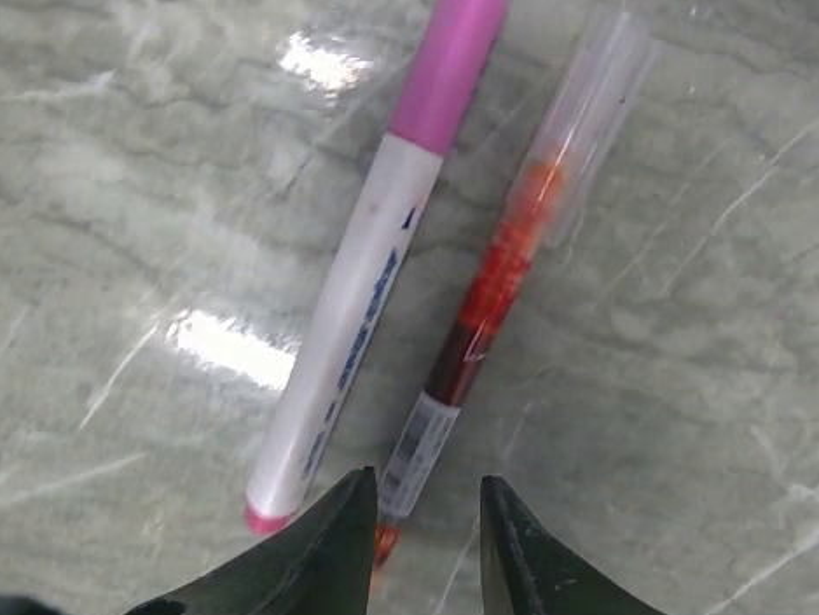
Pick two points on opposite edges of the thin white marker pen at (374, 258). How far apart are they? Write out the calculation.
Physical span ≈ 1.2 cm
Opposite edges: (341, 245), (396, 267)
Apparent span = √((396 - 341)² + (267 - 245)²) = 59 px
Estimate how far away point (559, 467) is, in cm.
16.8
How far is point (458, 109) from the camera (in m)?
0.13
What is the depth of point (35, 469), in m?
0.16
